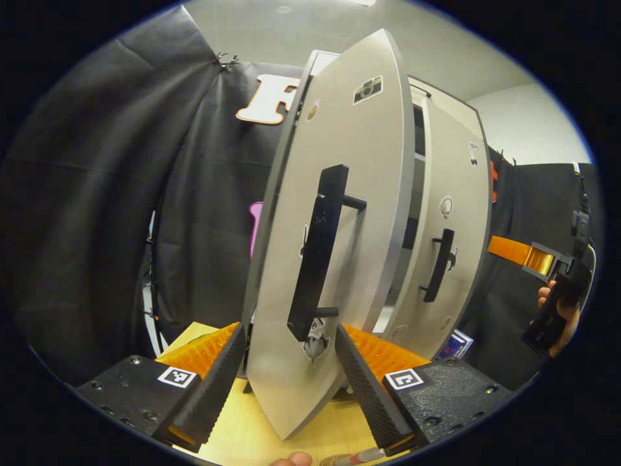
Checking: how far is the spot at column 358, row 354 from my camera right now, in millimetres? Roughly 95 mm.
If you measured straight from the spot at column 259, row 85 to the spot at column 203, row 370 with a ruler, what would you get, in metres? About 0.890 m, straight-line.
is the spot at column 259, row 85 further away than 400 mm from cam yep
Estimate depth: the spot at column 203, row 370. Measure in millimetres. Roughly 69 mm from the viewpoint.
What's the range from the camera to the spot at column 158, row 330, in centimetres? 47.7 cm from the camera.
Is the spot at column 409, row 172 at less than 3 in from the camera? nope
